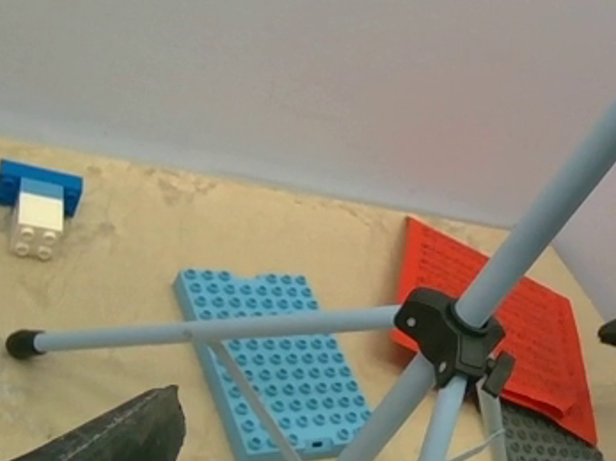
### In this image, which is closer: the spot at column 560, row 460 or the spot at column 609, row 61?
spot at column 560, row 460

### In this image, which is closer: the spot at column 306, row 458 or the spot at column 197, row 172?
spot at column 306, row 458

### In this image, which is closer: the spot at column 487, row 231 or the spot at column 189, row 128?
spot at column 189, row 128

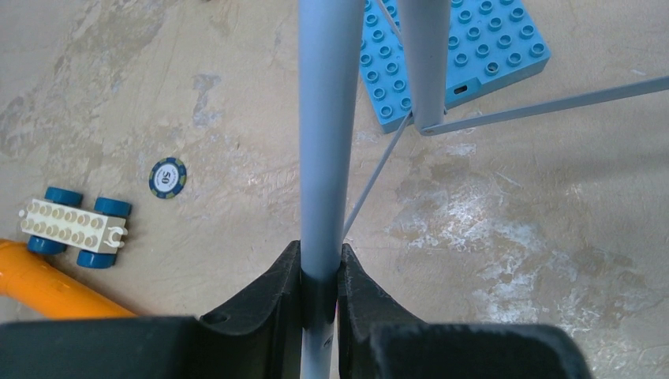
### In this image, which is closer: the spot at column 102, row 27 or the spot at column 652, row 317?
spot at column 652, row 317

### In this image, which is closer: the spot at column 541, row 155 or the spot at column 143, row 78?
spot at column 541, row 155

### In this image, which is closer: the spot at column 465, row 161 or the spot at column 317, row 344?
spot at column 317, row 344

